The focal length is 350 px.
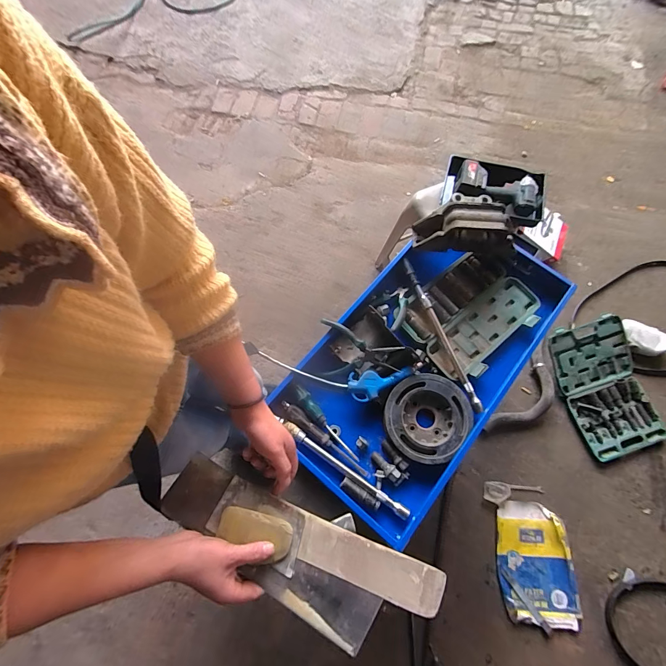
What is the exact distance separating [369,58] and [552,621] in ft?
8.78

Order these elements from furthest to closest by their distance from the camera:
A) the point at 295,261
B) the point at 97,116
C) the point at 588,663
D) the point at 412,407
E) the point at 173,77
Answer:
the point at 173,77
the point at 295,261
the point at 588,663
the point at 412,407
the point at 97,116

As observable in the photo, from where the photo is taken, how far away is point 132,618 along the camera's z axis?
1.11 metres

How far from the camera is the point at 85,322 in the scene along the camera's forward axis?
224 mm

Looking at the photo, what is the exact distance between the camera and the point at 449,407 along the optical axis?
683 millimetres

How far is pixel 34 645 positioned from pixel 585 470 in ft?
6.23

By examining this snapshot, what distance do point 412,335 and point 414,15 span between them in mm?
2421

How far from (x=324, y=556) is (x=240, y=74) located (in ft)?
7.76

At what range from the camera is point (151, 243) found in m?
0.32

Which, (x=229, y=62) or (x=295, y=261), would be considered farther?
(x=229, y=62)

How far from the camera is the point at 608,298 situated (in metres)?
1.48

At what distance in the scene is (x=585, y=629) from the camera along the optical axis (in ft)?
3.47

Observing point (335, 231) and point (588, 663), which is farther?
point (335, 231)

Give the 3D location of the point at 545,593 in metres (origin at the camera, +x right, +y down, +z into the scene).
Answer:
(0.666, 0.817, 1.094)

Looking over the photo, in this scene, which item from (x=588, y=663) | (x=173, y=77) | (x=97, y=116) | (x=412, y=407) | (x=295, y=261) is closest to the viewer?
(x=97, y=116)

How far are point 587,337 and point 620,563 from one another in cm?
75.4

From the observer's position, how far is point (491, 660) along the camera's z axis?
1032mm

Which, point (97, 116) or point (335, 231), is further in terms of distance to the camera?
point (335, 231)

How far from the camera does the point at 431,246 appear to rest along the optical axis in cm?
77.3

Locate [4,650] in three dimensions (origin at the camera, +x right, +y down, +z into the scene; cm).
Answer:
(-102.6, 99.4, 109.1)

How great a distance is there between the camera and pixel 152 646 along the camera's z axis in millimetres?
1095

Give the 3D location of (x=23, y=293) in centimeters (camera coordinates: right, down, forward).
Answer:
(-16.4, -2.1, 18.6)

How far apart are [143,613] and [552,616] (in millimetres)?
1276
